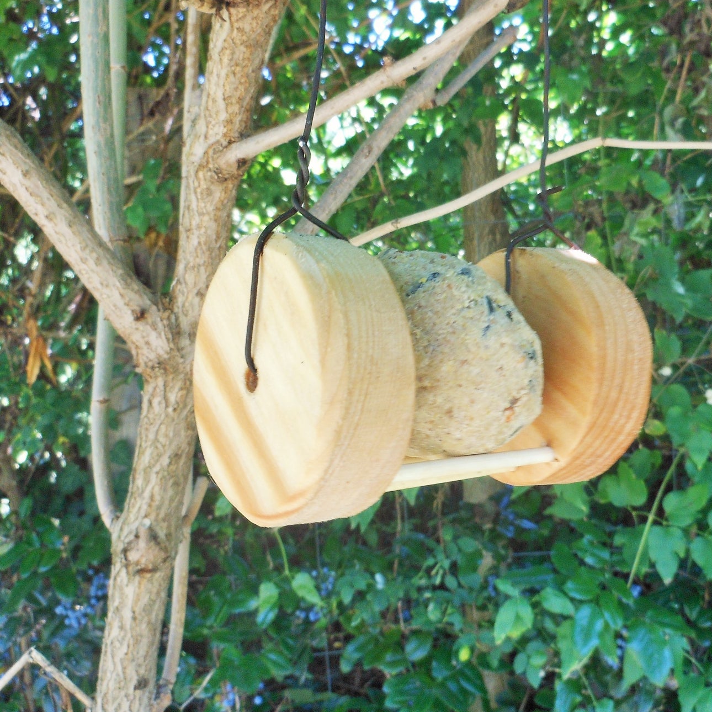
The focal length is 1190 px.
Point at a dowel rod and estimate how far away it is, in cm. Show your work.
Position in the image: (468, 468)
Opposite edges: (392, 480), (556, 453)
Apparent size = √((556 - 392)² + (480 - 453)²) = 166 px
Physical size ≈ 5.2 cm
Distance = focal length × physical size / apparent size = 1190 × 5.2 / 166 = 37.3 cm
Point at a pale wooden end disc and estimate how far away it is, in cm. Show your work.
Position in the image: (303, 381)
Opposite edges: (301, 522), (306, 237)
Apparent size = √((306 - 301)² + (522 - 237)²) = 285 px
Physical size ≈ 8.4 cm
Distance = focal length × physical size / apparent size = 1190 × 8.4 / 285 = 35.1 cm
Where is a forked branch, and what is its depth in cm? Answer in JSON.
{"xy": [373, 82], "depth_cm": 48.2}
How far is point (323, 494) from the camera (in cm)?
34.8
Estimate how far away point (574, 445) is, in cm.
39.7
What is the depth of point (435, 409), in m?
0.38
